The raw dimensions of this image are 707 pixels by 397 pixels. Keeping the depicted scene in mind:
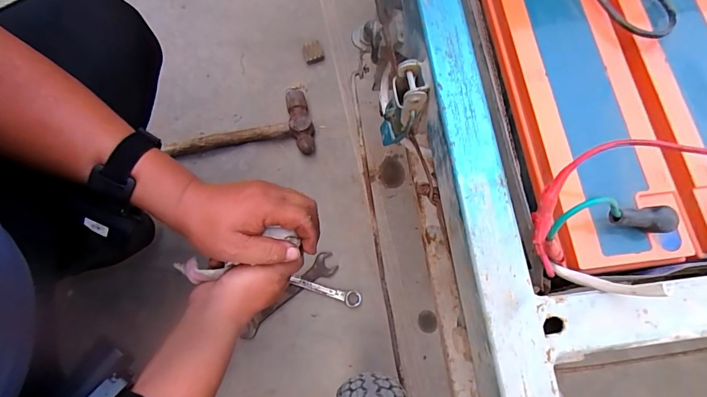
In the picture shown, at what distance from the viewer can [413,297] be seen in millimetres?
662

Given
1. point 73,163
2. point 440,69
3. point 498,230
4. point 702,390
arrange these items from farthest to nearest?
point 702,390 → point 73,163 → point 440,69 → point 498,230

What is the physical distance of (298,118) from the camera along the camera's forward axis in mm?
713

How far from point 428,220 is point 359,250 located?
0.895 ft

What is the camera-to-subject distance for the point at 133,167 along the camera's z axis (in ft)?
1.108

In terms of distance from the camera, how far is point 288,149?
731mm

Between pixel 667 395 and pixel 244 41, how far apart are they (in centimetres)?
99.6

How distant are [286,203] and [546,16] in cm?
26.4

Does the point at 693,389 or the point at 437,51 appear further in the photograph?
the point at 693,389

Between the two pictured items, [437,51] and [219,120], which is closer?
[437,51]

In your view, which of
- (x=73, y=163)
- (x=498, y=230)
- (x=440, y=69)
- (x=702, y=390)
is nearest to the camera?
(x=498, y=230)

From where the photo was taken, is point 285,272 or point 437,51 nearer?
point 437,51

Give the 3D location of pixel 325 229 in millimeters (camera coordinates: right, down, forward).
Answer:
(-51, 56, 697)

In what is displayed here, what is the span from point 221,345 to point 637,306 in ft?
0.996

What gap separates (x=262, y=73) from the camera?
29.87 inches

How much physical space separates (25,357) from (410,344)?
20.15 inches

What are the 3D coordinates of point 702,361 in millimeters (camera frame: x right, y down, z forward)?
(581, 271, 631)

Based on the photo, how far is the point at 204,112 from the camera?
2.426 feet

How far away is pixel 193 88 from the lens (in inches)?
29.46

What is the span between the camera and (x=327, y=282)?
2.166 ft

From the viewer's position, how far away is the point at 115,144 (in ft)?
1.121

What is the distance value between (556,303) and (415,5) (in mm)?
205

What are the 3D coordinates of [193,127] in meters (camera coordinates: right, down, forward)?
(-0.309, -0.137, 0.736)
